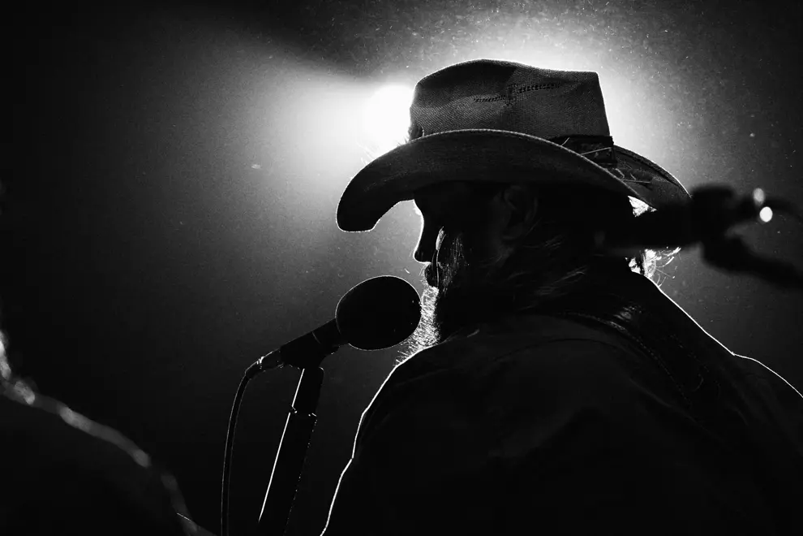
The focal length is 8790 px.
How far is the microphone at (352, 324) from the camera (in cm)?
941.0
